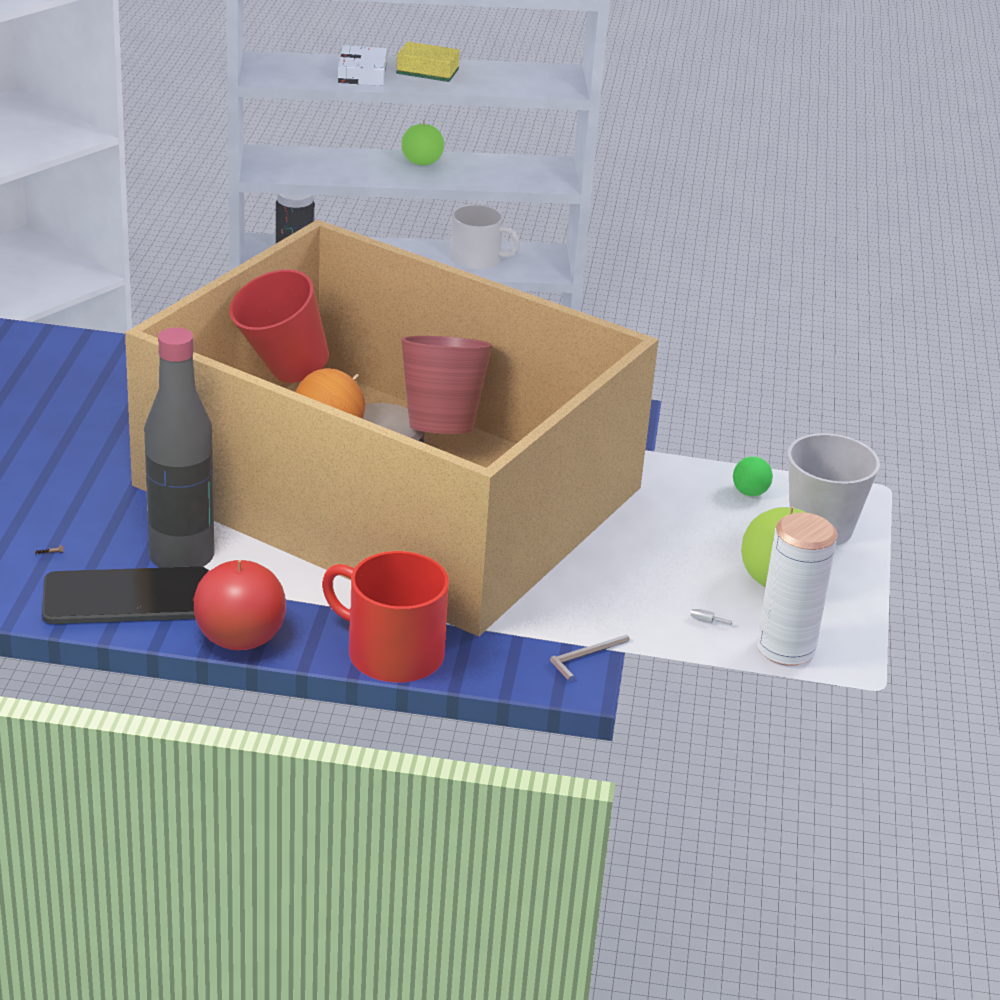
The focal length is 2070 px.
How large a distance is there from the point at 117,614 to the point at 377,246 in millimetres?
493

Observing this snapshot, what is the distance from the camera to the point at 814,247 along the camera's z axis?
4144 mm

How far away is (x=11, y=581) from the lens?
73.67 inches

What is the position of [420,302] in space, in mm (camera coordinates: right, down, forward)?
(-80, -200, 2094)

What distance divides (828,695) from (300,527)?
1265mm

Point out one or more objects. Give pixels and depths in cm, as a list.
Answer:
- mug (394, 629): 175.4 cm
- cup (282, 323): 197.0 cm

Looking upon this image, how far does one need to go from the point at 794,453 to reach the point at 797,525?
0.225 m

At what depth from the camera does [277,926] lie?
152.8 centimetres

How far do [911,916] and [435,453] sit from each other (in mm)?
1152

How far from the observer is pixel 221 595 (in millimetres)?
1766

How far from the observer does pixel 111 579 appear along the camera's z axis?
1.868 meters

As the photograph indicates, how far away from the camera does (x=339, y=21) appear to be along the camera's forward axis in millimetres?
4995

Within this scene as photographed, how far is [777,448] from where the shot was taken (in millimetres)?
3505

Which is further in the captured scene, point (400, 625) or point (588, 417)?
point (588, 417)

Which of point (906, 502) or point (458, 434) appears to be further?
point (906, 502)

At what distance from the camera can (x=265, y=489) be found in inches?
75.17

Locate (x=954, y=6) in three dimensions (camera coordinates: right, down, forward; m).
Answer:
(1.173, -1.274, 5.348)
